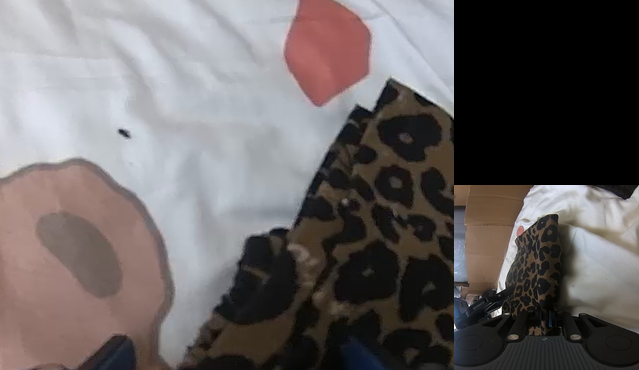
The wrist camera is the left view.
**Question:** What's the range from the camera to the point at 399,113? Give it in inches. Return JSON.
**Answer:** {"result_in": 9.0}

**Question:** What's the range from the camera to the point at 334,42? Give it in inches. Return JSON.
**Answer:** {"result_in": 9.6}

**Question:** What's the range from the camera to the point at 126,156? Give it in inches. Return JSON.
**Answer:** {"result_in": 7.3}

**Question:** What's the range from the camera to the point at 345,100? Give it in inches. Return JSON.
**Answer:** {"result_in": 9.1}

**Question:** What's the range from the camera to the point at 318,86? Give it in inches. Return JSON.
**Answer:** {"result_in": 9.0}

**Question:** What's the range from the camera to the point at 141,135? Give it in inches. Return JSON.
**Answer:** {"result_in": 7.5}

